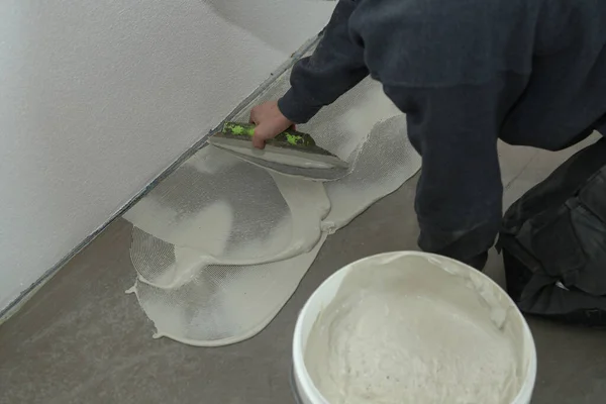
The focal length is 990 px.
Does the sweatshirt sleeve at (457, 166) measure less than 0.067 metres from side to side? Write 1 for yes and 0 for no.
0
0.2 metres: is the trowel wider than that? Write 1 for yes and 0 for no.
0
Figure out the length of the trowel. (Unit: metres)
0.38
From the camera's point of view, which is nearer: the trowel or the sweatshirt sleeve at (457, 166)?
sweatshirt sleeve
